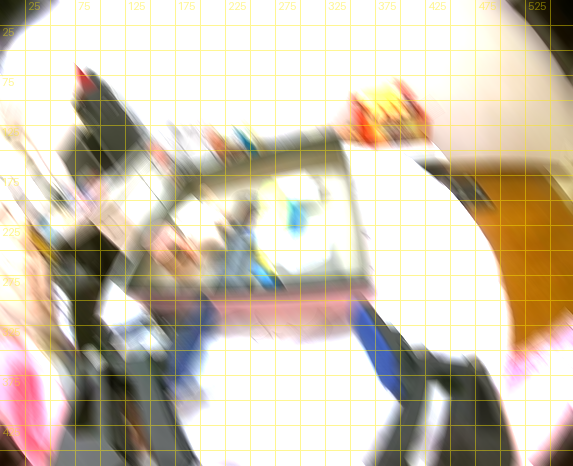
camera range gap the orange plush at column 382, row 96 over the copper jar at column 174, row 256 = 47.6 centimetres.
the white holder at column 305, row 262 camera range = 16.6 centimetres.
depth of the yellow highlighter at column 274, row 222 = 22.8 centimetres.
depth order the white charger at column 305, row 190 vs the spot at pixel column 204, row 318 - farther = The white charger at column 305, row 190.
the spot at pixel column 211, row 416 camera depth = 14.9 centimetres.
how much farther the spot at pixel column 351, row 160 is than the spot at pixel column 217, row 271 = 7.4 centimetres.
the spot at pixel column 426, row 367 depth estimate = 5.8 centimetres.
